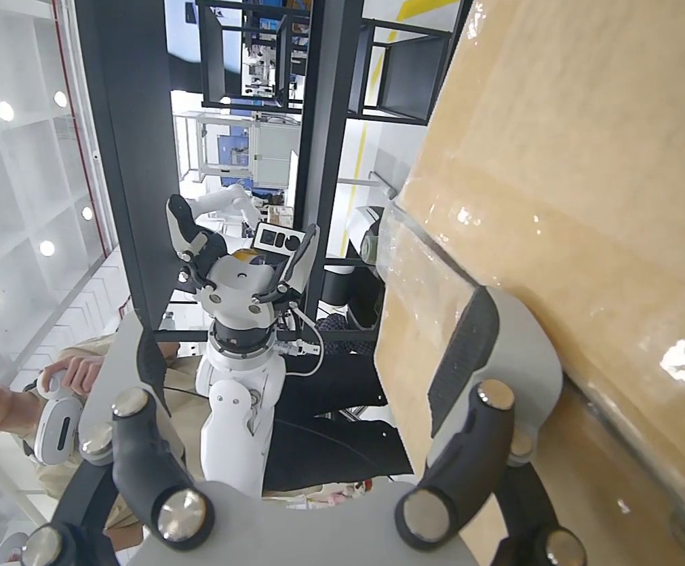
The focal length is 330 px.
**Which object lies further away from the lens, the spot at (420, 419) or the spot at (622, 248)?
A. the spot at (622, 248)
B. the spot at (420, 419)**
B

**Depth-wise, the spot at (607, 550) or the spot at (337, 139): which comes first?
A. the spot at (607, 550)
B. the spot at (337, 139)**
A

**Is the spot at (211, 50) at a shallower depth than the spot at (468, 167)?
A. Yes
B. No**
B

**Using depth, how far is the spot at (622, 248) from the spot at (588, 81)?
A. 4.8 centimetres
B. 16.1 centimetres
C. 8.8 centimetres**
A

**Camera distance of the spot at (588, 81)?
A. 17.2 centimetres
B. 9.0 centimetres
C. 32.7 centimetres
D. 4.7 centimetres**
B

